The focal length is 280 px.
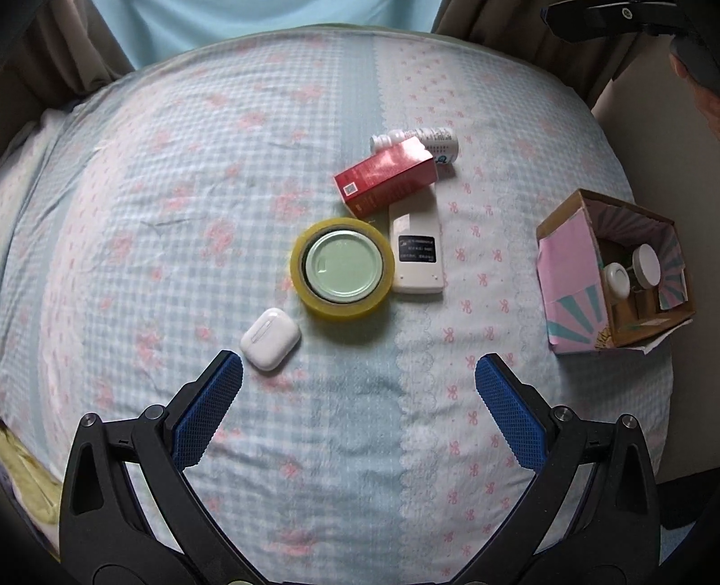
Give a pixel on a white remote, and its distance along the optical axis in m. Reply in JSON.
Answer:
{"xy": [416, 252], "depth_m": 0.280}

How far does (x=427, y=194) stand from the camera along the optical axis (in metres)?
0.305

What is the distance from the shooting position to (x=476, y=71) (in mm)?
424

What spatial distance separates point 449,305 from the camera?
280 millimetres

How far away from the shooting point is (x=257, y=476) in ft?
0.680

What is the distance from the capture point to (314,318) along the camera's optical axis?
0.876 feet

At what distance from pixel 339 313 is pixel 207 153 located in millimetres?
300

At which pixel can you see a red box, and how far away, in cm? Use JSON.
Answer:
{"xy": [387, 178], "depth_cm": 26.3}

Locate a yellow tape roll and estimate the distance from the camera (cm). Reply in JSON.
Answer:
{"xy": [342, 268], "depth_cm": 24.7}

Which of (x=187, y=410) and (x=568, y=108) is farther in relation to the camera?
(x=568, y=108)

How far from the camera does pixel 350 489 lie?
20.8 centimetres

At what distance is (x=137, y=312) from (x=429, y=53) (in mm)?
679

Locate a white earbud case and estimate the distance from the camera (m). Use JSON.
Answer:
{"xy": [270, 339], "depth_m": 0.244}

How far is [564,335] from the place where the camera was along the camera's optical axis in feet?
0.804

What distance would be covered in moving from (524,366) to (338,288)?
0.222 m

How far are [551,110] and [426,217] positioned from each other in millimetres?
454

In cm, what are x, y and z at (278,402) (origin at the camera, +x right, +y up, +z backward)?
(-7.8, -12.1, -23.7)

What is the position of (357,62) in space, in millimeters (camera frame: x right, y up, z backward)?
(-4, 395, -402)

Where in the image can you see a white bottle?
(428, 142)

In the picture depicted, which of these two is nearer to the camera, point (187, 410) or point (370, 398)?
point (187, 410)

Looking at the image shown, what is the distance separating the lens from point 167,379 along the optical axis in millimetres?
230

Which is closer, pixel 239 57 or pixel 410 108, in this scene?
pixel 410 108
